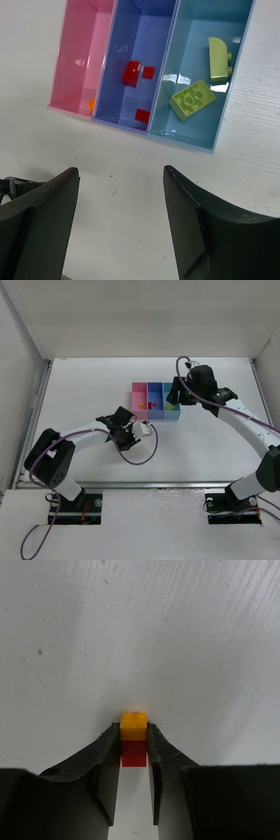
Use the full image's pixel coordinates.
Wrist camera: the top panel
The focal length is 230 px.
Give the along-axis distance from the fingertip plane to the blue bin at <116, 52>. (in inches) I'd say 7.7 in.
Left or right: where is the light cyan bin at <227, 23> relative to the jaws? The light cyan bin at <227, 23>? right.
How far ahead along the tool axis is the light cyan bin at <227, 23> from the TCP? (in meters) That'd be 0.215 m.
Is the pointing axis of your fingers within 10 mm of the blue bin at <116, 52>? no
